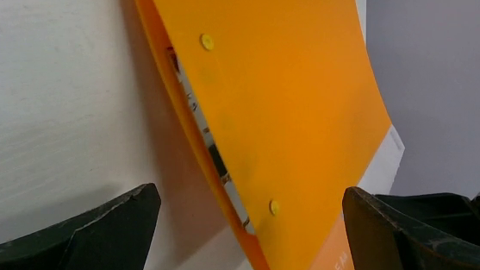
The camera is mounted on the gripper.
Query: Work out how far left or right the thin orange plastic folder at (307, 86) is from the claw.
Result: 36 mm right
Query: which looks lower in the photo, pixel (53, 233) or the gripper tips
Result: pixel (53, 233)
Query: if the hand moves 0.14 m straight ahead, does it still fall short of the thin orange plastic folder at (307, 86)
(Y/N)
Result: N
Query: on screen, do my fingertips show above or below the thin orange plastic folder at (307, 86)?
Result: below
